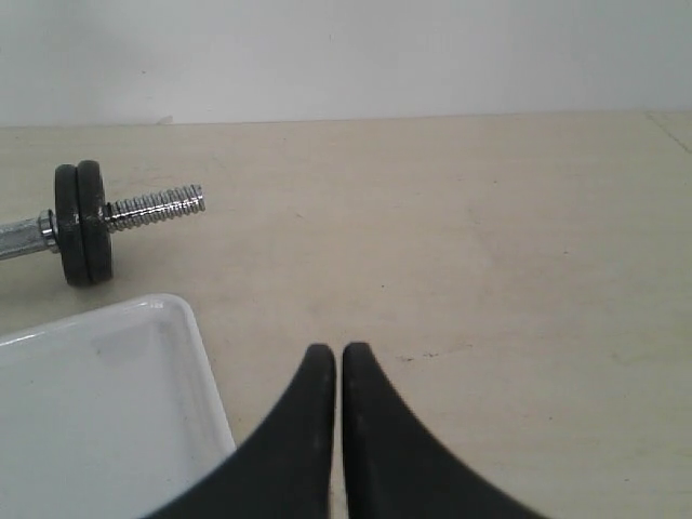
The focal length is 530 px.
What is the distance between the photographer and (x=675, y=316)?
1.233 feet

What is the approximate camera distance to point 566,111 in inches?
26.42

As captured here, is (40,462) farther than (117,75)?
No

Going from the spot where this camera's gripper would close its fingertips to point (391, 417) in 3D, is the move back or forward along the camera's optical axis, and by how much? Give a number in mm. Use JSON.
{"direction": "back", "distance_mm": 35}

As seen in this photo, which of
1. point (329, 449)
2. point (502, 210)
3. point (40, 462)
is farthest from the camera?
point (502, 210)

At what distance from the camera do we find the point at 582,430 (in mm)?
303

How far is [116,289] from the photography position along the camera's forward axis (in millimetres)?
417

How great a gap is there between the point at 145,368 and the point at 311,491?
0.317 meters

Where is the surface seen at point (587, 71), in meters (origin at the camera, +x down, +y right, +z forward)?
(-0.195, 0.288, 0.638)

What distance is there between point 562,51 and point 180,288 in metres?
0.502

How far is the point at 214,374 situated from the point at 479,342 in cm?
17.6

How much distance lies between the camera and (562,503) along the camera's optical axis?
27.0 cm

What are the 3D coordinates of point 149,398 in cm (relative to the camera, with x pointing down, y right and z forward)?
(10.0, -12.0, 33.1)

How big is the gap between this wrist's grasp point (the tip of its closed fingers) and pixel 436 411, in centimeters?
21.6

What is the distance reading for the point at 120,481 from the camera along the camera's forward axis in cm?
28.7

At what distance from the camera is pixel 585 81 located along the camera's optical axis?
0.646 m

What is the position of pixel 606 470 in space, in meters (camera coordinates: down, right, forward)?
(0.124, 0.138, 0.284)

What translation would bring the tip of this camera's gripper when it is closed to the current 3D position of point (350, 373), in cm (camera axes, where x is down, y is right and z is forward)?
(-0.6, 0.2, -1.9)

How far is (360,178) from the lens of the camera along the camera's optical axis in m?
0.551

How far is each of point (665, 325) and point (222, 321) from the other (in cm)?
30.8

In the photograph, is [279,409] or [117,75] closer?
[279,409]

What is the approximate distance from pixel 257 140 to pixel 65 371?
361mm

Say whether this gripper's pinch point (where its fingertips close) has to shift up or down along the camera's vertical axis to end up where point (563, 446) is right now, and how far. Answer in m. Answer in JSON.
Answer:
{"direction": "down", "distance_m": 0.084}

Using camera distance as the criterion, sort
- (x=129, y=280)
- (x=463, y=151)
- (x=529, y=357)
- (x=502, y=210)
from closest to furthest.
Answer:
(x=529, y=357) < (x=129, y=280) < (x=502, y=210) < (x=463, y=151)

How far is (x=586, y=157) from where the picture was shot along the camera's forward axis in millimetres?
575

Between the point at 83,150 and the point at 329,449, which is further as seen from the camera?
the point at 83,150

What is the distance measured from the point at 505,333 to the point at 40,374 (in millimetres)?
308
